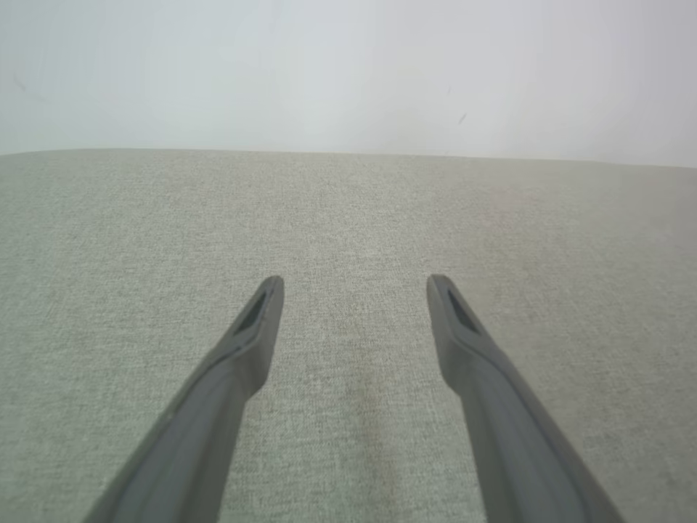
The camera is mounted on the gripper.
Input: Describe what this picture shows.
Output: Two grey gripper fingers reach over an empty, greyish-green textured surface that meets a plain white background.
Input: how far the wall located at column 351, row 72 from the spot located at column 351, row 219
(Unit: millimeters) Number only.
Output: 307
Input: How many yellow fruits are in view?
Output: None at all.
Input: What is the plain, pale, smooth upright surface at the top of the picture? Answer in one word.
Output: Wall
